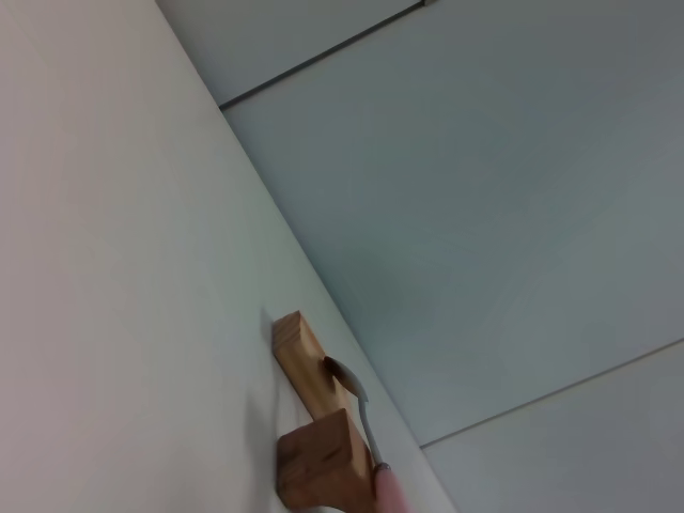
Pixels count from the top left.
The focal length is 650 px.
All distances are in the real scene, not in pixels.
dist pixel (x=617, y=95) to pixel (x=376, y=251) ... 0.216 meters
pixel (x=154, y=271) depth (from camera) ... 0.210 meters
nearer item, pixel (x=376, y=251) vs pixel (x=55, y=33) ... pixel (x=55, y=33)
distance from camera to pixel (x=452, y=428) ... 0.655 meters
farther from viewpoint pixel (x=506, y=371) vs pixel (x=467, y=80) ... pixel (x=506, y=371)
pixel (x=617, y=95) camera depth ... 0.491 meters
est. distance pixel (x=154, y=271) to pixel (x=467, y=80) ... 0.332 meters
